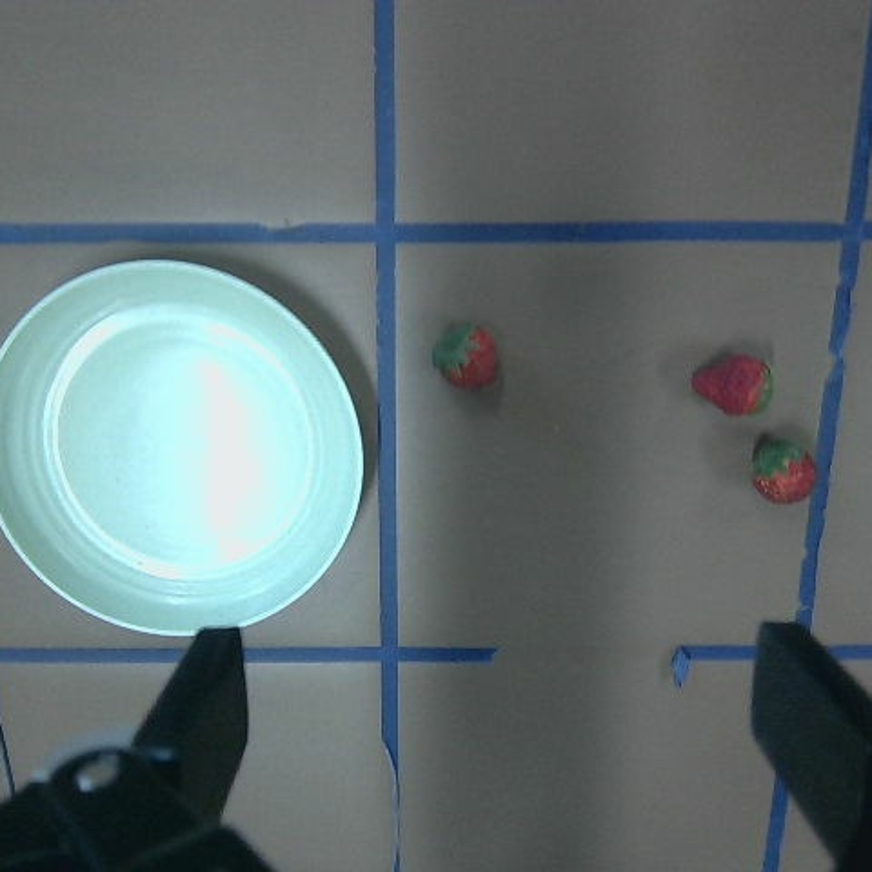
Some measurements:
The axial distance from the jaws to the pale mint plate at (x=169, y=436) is 29 cm.
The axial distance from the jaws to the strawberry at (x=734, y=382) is 28 cm.
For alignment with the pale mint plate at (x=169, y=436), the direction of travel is left.
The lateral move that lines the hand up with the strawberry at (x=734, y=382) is 13 cm right.
